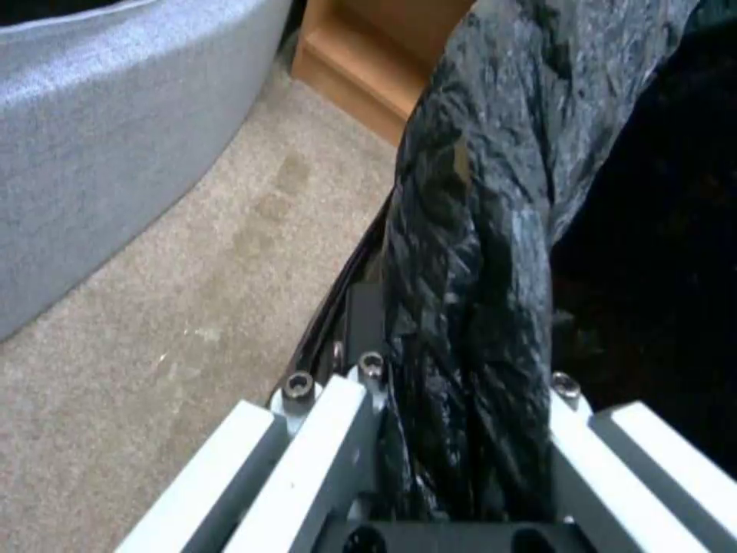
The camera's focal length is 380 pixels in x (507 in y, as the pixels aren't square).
Q: Measure the spot at pixel (347, 478) to the spot at pixel (92, 232), straight line. In mm, please.
A: My estimate is 388 millimetres.
Q: Between the spot at pixel (603, 114) and the spot at pixel (120, 329), what's the distance in mm?
A: I'd say 422 millimetres.
Q: What distance separates the spot at pixel (92, 232) from the camera in mm?
A: 356 millimetres from the camera.
Q: What distance separates the spot at pixel (146, 217) from the camera in mm?
A: Estimated at 430 millimetres.
Q: distance camera the spot at pixel (288, 200)
In mm, please.
A: 579 millimetres or so.
Q: Estimate the camera's range to the spot at pixel (120, 329). In mm, please.
A: Looks like 374 millimetres.
Q: The spot at pixel (603, 114) or the spot at pixel (159, 179), which one's closer?
A: It's the spot at pixel (603, 114).
Q: Depth estimate for the spot at pixel (347, 478), please. In mm, please.
A: 74 millimetres from the camera.
